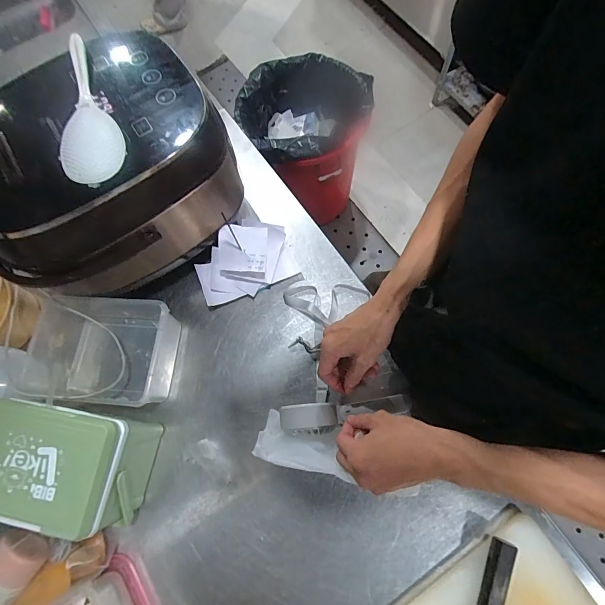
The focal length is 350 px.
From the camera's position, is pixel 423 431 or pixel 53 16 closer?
pixel 423 431

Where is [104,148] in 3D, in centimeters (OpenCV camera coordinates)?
(-23.2, -18.0, 41.2)

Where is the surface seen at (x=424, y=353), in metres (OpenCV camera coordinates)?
(0.155, 0.065, 0.447)

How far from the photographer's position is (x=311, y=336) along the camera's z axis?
0.579 metres

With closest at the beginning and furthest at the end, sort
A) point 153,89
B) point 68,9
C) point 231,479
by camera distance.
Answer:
1. point 153,89
2. point 231,479
3. point 68,9

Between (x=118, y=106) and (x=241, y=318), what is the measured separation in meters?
0.342

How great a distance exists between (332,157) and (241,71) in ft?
4.102

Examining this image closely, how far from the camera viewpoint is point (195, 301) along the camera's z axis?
619mm

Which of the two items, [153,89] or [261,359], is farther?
[261,359]

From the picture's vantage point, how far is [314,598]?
47.4 cm

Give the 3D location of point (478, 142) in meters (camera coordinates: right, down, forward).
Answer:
(0.194, -0.176, 0.387)

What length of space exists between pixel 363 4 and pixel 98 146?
2.141m

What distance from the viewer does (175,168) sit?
0.428 meters

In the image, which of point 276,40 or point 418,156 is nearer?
point 418,156

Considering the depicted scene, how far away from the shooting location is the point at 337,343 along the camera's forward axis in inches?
17.62

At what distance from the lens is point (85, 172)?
0.399 meters

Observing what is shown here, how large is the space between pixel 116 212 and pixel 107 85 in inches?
6.86

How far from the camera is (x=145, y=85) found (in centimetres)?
44.6

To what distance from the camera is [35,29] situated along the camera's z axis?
4.916ft

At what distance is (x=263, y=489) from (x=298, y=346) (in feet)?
0.711

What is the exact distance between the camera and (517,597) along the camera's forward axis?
0.433 metres

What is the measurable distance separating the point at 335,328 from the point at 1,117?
0.514 meters

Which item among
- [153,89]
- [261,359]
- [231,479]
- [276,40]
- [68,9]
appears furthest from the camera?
[276,40]
